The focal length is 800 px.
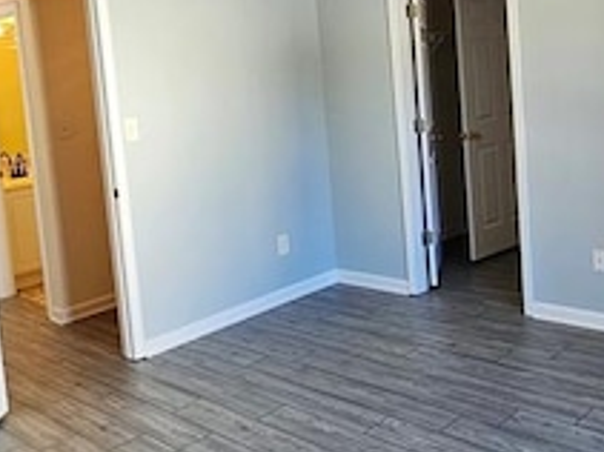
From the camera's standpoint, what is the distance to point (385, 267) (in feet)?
16.3

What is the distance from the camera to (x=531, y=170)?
4.09 metres

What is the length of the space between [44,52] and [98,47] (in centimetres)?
86

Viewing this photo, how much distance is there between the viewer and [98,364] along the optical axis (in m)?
4.20

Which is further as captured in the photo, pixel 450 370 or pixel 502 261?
pixel 502 261

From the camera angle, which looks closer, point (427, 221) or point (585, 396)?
point (585, 396)

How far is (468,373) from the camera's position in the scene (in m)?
3.67

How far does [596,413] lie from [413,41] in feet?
7.60

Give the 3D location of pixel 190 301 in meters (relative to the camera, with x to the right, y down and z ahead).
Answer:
(-0.61, 0.40, 4.45)

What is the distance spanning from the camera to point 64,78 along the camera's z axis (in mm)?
4725

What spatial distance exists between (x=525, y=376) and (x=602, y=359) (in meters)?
0.40

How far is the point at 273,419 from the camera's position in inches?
134

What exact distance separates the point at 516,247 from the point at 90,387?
3.20 meters

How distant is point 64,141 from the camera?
483 centimetres

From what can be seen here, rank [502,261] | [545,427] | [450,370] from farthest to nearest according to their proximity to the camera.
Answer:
1. [502,261]
2. [450,370]
3. [545,427]

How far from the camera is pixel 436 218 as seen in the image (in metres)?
5.03

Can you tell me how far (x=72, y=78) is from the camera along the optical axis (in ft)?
15.6

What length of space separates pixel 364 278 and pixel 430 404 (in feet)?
5.74

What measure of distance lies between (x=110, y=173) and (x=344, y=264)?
5.77 ft

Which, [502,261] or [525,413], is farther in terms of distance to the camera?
[502,261]

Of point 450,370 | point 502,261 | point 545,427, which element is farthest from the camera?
point 502,261

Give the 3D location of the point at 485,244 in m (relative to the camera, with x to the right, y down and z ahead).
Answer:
(1.26, 0.12, 5.53)

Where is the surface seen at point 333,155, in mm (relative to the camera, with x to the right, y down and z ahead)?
(201, -451, 5056)
